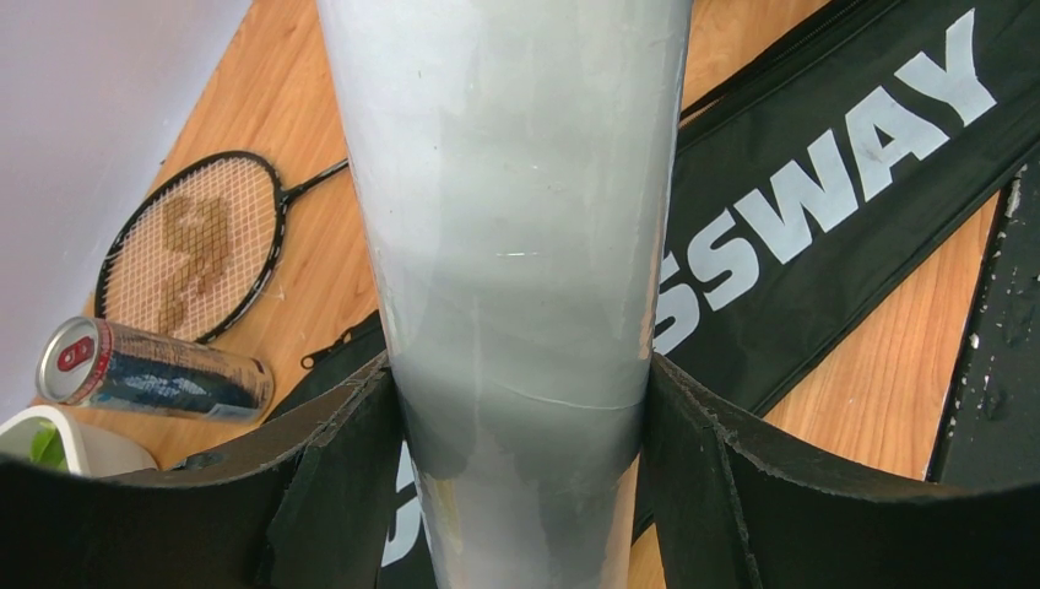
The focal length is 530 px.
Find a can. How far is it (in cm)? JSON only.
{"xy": [113, 367], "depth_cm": 30.7}
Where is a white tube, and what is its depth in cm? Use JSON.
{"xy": [507, 97], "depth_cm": 7.7}
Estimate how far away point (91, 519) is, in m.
0.043
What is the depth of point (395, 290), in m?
0.100
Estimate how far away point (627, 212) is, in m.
0.090
